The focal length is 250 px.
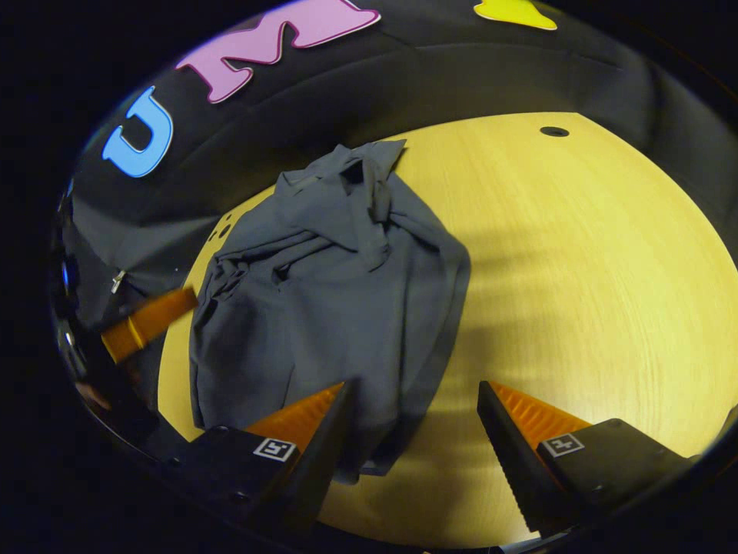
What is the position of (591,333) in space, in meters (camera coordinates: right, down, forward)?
(0.160, 0.047, 0.120)

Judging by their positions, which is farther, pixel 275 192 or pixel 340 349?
pixel 275 192

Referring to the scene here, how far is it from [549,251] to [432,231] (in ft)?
0.36

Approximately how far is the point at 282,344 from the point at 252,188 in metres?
0.61

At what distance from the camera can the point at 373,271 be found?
25.1 cm

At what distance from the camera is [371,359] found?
0.607 feet

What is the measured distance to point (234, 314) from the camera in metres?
0.35

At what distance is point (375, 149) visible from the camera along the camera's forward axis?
426 mm

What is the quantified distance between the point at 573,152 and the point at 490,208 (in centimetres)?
20.0

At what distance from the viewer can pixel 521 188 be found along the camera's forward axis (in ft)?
0.76

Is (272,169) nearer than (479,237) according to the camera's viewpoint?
No

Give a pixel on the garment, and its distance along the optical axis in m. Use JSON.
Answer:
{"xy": [330, 292], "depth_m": 0.255}

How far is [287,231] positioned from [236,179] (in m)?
0.45

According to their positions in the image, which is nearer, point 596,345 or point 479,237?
point 596,345

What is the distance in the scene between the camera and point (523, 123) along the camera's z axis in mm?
315

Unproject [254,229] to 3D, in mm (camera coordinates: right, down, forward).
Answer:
(-257, -118, 498)

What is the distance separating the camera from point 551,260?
0.17 metres

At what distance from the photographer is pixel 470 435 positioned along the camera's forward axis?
0.13 metres
